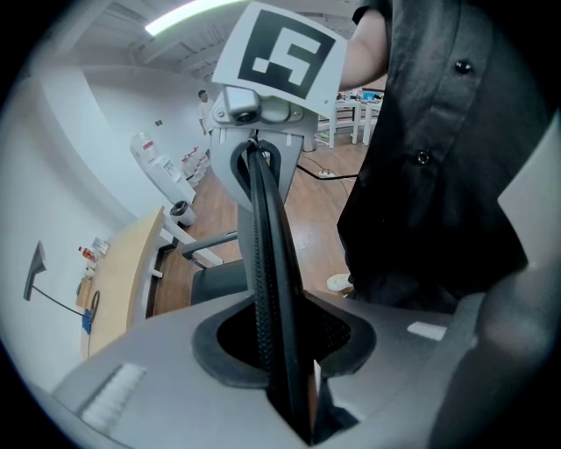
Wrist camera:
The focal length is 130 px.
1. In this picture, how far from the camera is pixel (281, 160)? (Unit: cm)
Around 12.1 cm.
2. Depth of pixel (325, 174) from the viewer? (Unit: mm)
Around 1631 mm.
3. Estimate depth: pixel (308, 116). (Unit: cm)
Around 9.7 cm.
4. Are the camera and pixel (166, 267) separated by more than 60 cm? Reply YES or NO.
YES.
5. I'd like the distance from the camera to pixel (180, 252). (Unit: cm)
Around 141.8 cm.
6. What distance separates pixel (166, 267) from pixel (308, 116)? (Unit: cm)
Around 204.4 cm.
